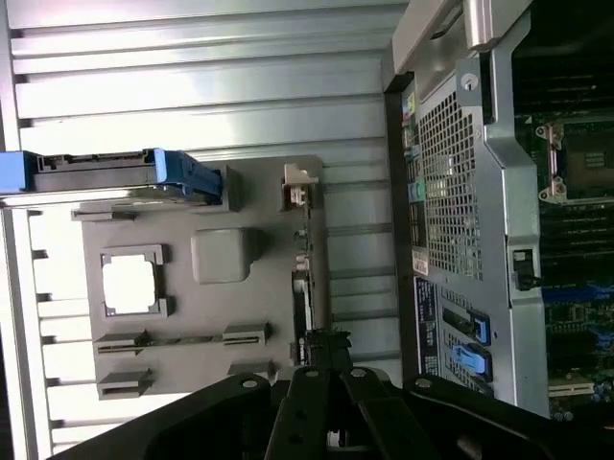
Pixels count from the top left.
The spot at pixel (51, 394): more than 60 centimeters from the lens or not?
No.
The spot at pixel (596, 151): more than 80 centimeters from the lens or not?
No.
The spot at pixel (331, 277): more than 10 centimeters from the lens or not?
Yes.
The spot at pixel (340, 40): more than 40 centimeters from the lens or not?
No.
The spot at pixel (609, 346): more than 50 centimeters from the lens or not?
No.
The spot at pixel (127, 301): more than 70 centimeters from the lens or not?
No.
